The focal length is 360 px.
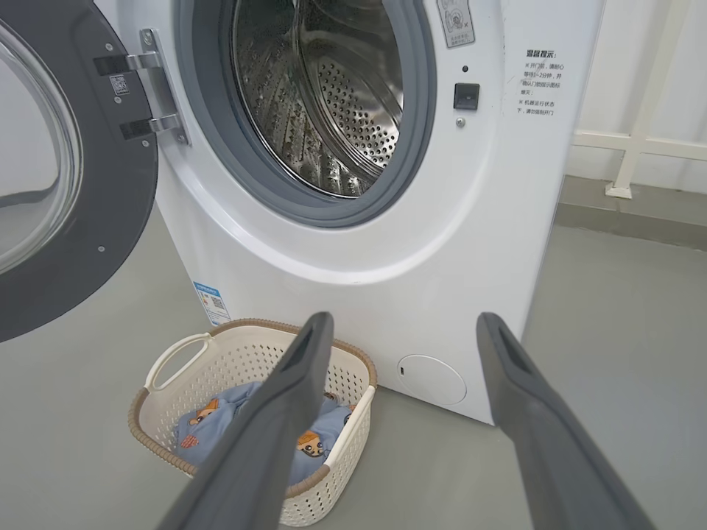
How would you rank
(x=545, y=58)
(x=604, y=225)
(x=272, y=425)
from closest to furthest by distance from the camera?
(x=272, y=425), (x=545, y=58), (x=604, y=225)

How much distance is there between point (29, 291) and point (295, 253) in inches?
12.12

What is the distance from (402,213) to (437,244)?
5.4cm

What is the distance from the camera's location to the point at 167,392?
514mm

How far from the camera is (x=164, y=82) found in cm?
46.8

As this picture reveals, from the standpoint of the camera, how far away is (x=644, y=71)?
82.4 cm

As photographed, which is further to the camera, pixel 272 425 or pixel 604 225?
pixel 604 225

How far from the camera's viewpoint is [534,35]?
248 mm

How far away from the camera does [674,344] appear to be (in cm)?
61.6

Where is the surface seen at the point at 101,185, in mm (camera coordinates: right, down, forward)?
(-293, -92, 453)

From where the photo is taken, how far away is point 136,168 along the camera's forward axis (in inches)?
18.84

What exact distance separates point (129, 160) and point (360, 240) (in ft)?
0.971

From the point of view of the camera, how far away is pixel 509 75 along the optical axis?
0.269m

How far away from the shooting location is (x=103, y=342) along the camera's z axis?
2.562ft

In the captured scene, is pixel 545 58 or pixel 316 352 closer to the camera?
pixel 316 352

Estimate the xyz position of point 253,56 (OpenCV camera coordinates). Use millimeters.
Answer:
(-138, -290, 521)

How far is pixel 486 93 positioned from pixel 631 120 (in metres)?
0.890
